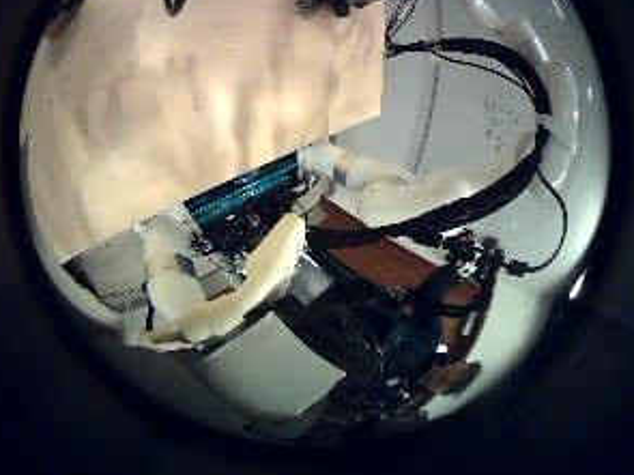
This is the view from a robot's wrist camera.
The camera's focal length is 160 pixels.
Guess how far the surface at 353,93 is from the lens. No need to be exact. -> Looking through the camera, the surface at 353,93 is about 14 in away.
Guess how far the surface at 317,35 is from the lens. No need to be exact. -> Looking through the camera, the surface at 317,35 is about 6 in away.
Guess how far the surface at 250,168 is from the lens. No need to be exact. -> Looking through the camera, the surface at 250,168 is about 12 in away.
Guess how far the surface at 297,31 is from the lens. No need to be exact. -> Looking through the camera, the surface at 297,31 is about 5 in away.
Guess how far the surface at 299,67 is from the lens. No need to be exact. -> Looking through the camera, the surface at 299,67 is about 8 in away.
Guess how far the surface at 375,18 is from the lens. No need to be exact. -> Looking through the camera, the surface at 375,18 is about 6 in away.
